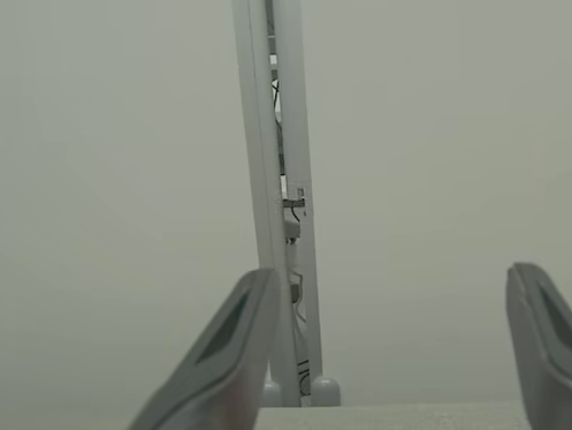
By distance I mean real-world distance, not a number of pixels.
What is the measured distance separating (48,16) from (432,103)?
0.455 meters

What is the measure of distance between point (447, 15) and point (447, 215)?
0.777 feet

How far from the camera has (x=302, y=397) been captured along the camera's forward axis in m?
0.785

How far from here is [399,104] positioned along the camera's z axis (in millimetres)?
656

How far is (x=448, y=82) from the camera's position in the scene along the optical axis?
638 mm

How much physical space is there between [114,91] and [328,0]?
274 millimetres

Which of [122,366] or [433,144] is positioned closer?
[433,144]

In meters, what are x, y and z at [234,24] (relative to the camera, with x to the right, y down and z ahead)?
(-0.058, -0.220, 0.663)

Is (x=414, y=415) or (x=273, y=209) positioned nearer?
(x=414, y=415)

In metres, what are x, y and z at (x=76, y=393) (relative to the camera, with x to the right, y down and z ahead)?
(-0.273, 0.235, 0.820)

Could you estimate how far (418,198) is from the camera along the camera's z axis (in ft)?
2.238

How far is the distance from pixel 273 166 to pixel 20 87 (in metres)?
0.312

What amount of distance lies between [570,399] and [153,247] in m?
0.703

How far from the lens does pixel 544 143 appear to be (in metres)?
0.633

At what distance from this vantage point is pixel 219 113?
2.274ft

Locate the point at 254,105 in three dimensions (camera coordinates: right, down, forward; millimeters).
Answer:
(-35, -131, 685)

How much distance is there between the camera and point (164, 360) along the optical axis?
2.578 feet

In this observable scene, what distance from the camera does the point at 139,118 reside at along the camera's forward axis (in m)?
0.709

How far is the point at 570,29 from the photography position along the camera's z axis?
1.950 ft

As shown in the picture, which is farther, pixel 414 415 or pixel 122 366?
pixel 122 366

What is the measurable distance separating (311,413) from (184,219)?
0.338m

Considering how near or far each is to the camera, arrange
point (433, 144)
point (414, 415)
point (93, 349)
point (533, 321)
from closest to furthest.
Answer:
point (533, 321) < point (414, 415) < point (433, 144) < point (93, 349)

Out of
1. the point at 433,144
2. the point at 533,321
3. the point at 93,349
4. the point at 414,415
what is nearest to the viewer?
the point at 533,321
